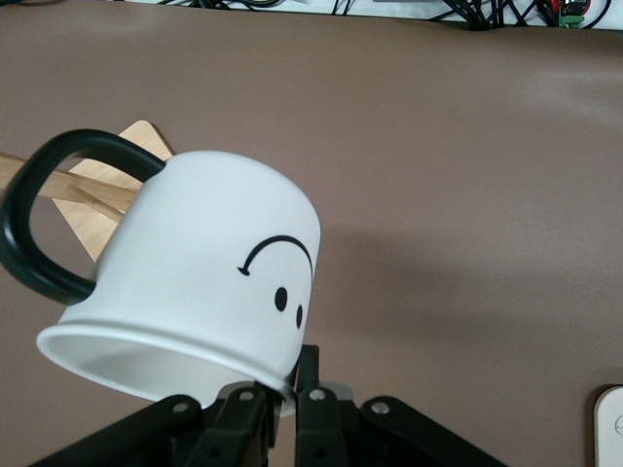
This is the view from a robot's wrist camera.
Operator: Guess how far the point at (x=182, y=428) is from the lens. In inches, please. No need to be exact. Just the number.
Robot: 4
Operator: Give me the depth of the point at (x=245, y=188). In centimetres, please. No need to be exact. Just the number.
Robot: 14
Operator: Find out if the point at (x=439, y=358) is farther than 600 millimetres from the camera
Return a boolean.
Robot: False
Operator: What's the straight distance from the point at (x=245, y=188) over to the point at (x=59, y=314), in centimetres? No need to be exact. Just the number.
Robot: 48
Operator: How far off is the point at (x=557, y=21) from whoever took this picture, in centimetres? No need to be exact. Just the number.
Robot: 48
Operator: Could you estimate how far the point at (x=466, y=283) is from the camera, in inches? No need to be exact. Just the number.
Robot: 19
